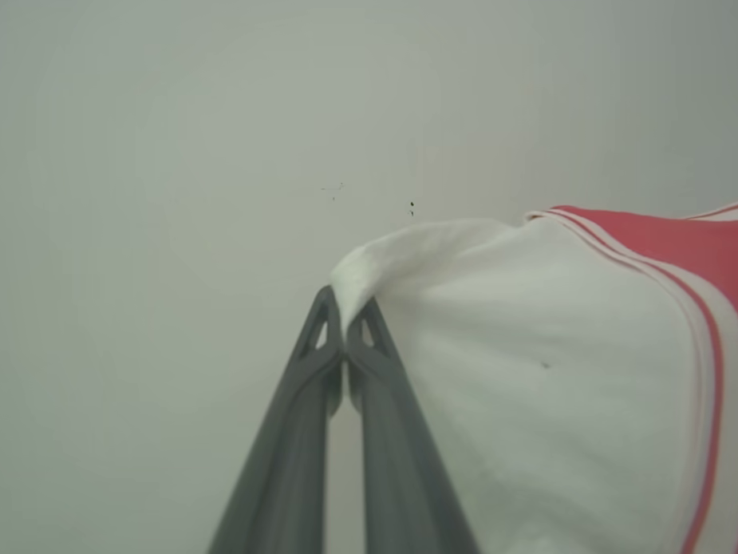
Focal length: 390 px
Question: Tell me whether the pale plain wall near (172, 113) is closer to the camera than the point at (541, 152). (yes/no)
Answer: Yes.

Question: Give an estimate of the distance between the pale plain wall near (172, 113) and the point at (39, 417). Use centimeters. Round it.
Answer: 34 centimeters.

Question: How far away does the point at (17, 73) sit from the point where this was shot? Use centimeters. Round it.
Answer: 37 centimeters.

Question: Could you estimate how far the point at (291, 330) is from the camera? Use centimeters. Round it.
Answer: 42 centimeters.

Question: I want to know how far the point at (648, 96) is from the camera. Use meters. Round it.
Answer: 0.50 meters.

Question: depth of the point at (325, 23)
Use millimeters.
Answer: 424 millimeters.

